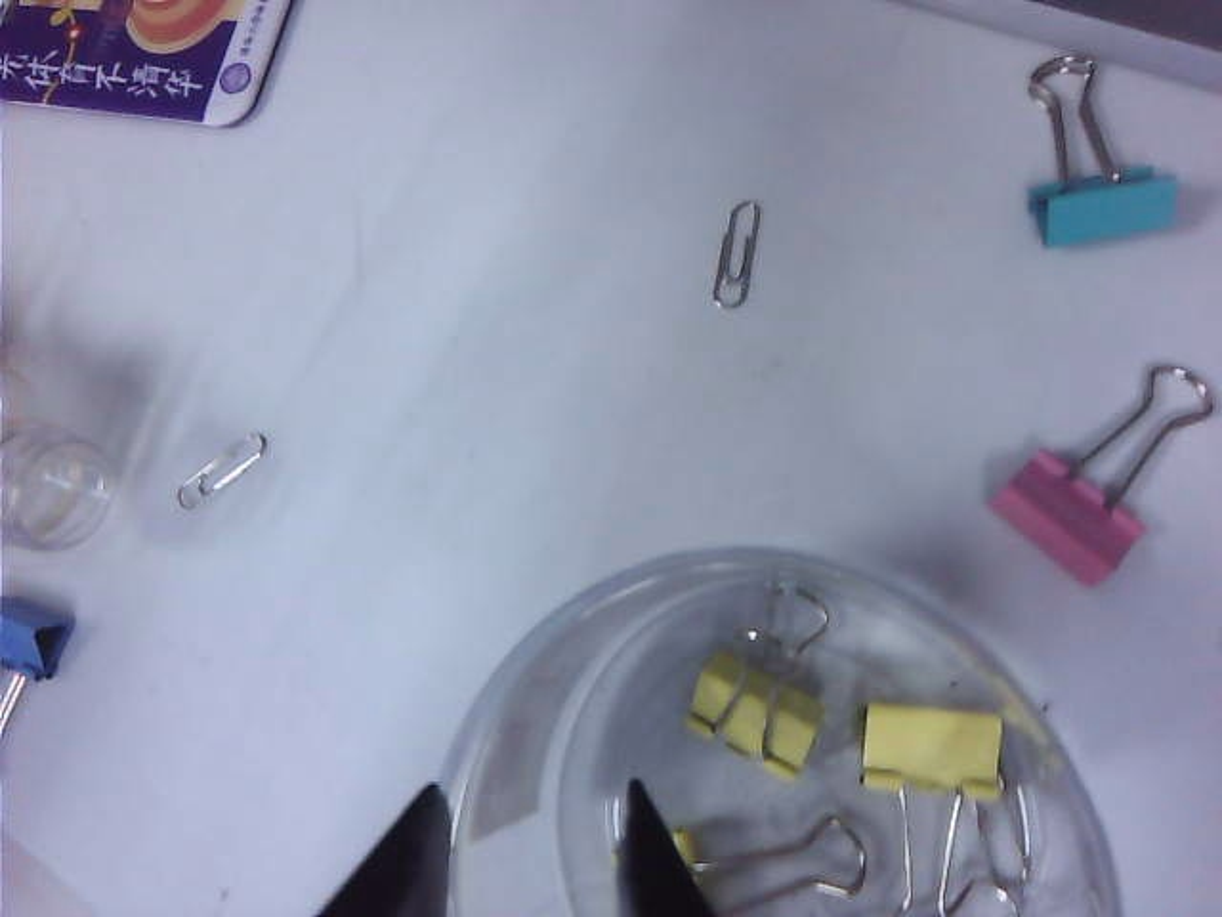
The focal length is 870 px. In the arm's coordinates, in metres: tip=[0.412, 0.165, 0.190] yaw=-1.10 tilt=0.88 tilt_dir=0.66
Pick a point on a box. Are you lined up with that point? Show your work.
Box: at (631, 591)
Spot straight below the gripper: (689, 768)
Gap right in the image ≈ -0.013 m
Gap up in the image ≈ 0.038 m
Image right, in the arm's axes = (cos(yaw), sin(yaw)) = (cos(-1.10), sin(-1.10)) = (0.454, -0.891)
Image up, in the arm's axes = (-sin(yaw), cos(yaw)) = (0.891, 0.454)
Move = gap right * image right + gap up * image up = -0.013 * (0.454, -0.891) + 0.038 * (0.891, 0.454) = (0.028, 0.029) m
New position = tip + move = (0.412, 0.165) + (0.028, 0.029) = (0.440, 0.194) m
Length of the move = sqrt(0.028^2 + 0.029^2) = 0.040 m
Lined up (within 0.02 m)? 0.040 >= 0.02, so no
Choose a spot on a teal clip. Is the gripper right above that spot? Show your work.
Teal clip: at (1098, 201)
Spot straight below the gripper: (689, 768)
Gap right in the image ≈ 0.092 m
Gap up in the image ≈ 0.116 m
Image right, in the arm's axes = (cos(yaw), sin(yaw)) = (cos(-1.10), sin(-1.10)) = (0.454, -0.891)
Image up, in the arm's axes = (-sin(yaw), cos(yaw)) = (0.891, 0.454)
Move = gap right * image right + gap up * image up = 0.092 * (0.454, -0.891) + 0.116 * (0.891, 0.454) = (0.145, -0.029) m
New position = tip + move = (0.412, 0.165) + (0.145, -0.029) = (0.557, 0.136) m
Length of the move = sqrt(0.145^2 + (-0.029)^2) = 0.148 m
Lined up (within 0.02 m)? 0.148 >= 0.02, so no
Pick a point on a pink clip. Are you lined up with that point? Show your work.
Pink clip: at (1070, 509)
Spot straight below the gripper: (689, 768)
Gap right in the image ≈ 0.080 m
Gap up in the image ≈ 0.052 m
Image right, in the arm's axes = (cos(yaw), sin(yaw)) = (cos(-1.10), sin(-1.10)) = (0.454, -0.891)
Image up, in the arm's axes = (-sin(yaw), cos(yaw)) = (0.891, 0.454)
Move = gap right * image right + gap up * image up = 0.080 * (0.454, -0.891) + 0.052 * (0.891, 0.454) = (0.083, -0.048) m
New position = tip + move = (0.412, 0.165) + (0.083, -0.048) = (0.495, 0.117) m
Length of the move = sqrt(0.083^2 + (-0.048)^2) = 0.096 m
Lined up (within 0.02 m)? 0.096 >= 0.02, so no
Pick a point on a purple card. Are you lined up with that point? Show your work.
Purple card: at (136, 50)
Spot straight below the gripper: (689, 768)
Gap right in the image ≈ -0.174 m
Gap up in the image ≈ 0.210 m
Image right, in the arm's axes = (cos(yaw), sin(yaw)) = (cos(-1.10), sin(-1.10)) = (0.454, -0.891)
Image up, in the arm's axes = (-sin(yaw), cos(yaw)) = (0.891, 0.454)
Move = gap right * image right + gap up * image up = -0.174 * (0.454, -0.891) + 0.210 * (0.891, 0.454) = (0.108, 0.250) m
New position = tip + move = (0.412, 0.165) + (0.108, 0.250) = (0.520, 0.415) m
Length of the move = sqrt(0.108^2 + 0.250^2) = 0.272 m
Lined up (within 0.02 m)? 0.272 >= 0.02, so no
